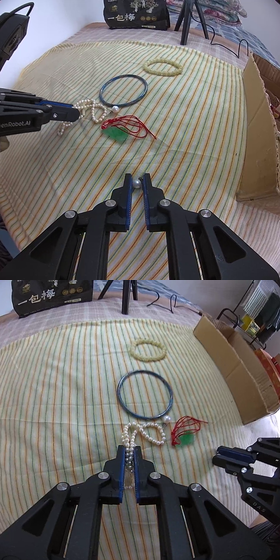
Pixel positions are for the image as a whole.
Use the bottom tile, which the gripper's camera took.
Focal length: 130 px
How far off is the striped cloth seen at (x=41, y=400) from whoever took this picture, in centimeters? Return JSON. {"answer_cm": 12.0}
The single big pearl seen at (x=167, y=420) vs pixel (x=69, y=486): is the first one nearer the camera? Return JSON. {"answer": false}
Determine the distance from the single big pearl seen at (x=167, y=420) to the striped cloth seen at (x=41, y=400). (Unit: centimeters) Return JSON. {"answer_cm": 14.6}
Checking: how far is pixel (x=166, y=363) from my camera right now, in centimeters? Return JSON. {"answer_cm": 18.7}
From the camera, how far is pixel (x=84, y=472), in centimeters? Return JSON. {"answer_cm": 11.1}
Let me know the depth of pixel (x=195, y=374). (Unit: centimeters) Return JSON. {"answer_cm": 19.5}
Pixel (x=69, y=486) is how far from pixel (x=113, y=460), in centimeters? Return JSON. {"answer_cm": 4.0}
